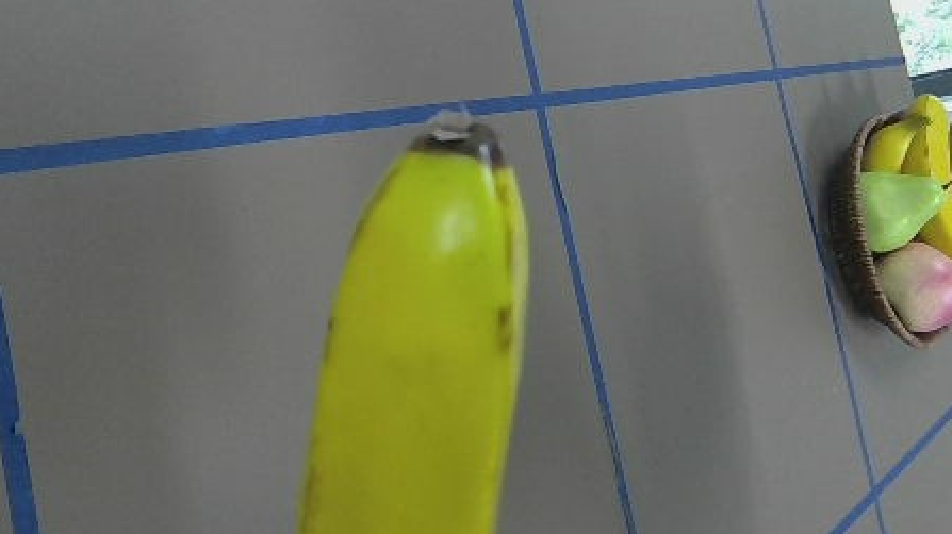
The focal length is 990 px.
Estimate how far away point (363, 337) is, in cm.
17.3
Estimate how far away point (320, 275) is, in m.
0.50
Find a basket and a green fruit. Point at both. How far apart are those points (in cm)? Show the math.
Basket: pixel (846, 235), depth ≈ 93.5 cm
Green fruit: pixel (904, 203), depth ≈ 91.6 cm
Difference across the image ≈ 5.4 cm
Depth difference = 93.5 − 91.6 = 1.9 cm
Distance = √(difference across the image² + depth difference²) = √(5.4² + 1.9²) = 5.7 cm
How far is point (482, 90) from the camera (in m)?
0.62
